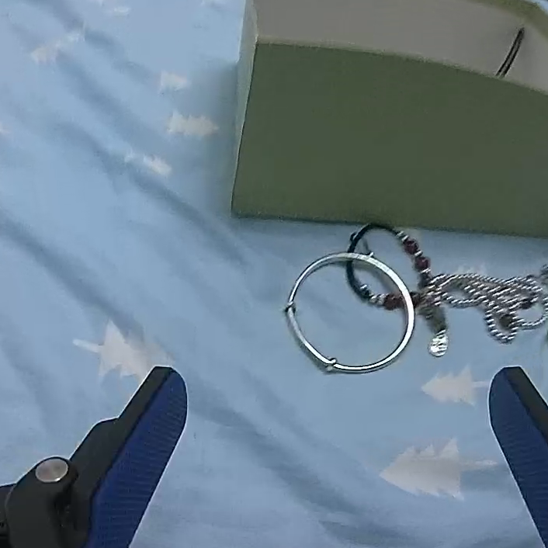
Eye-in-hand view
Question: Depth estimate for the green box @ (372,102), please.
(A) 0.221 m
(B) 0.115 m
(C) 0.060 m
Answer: A

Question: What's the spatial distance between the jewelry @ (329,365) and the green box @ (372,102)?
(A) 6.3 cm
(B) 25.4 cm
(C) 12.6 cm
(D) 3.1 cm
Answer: C

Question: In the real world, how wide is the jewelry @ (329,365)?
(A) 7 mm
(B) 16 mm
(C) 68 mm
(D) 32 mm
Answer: C

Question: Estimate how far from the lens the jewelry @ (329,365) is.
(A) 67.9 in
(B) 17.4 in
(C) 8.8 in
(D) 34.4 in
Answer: C

